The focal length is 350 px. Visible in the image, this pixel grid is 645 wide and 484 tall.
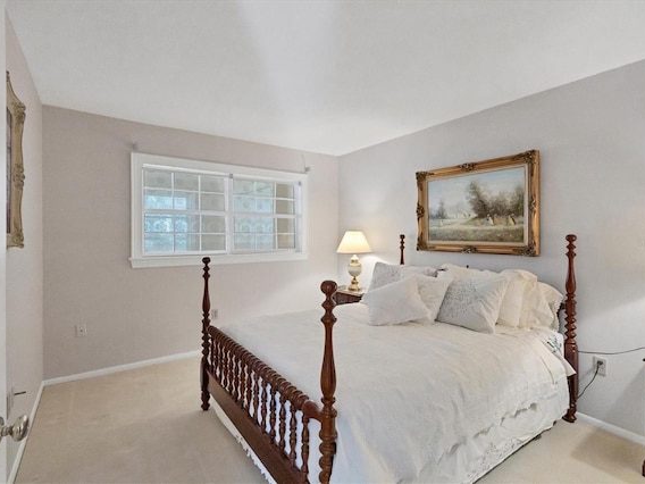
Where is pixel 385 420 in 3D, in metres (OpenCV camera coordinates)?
(0.27, 0.76, 1.48)

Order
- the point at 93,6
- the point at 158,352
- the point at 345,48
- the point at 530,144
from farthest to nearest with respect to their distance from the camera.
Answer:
1. the point at 158,352
2. the point at 530,144
3. the point at 345,48
4. the point at 93,6

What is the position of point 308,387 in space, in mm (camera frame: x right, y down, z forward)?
(-68, 688, 1641)

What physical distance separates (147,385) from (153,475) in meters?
1.27

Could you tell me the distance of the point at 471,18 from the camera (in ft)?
6.11

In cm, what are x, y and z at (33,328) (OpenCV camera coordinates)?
(-219, 66, 259)

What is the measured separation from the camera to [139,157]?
11.3 ft

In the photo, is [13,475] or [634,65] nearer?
[13,475]

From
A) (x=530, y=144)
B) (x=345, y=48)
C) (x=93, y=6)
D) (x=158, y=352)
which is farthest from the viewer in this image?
(x=158, y=352)

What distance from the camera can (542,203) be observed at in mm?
2821

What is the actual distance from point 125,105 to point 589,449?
14.2ft

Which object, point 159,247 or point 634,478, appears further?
point 159,247

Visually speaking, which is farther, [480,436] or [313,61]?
[313,61]

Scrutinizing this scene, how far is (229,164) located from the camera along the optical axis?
4015mm

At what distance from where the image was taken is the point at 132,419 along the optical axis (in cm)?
248

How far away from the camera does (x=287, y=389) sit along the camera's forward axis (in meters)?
1.62

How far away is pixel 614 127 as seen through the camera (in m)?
2.44

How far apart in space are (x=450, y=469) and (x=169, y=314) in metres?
2.99

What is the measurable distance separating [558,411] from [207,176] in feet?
12.5

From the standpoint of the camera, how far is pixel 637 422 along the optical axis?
235cm

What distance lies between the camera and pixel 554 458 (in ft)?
6.97

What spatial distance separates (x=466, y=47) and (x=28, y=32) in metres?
2.57

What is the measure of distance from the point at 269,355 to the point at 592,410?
238cm
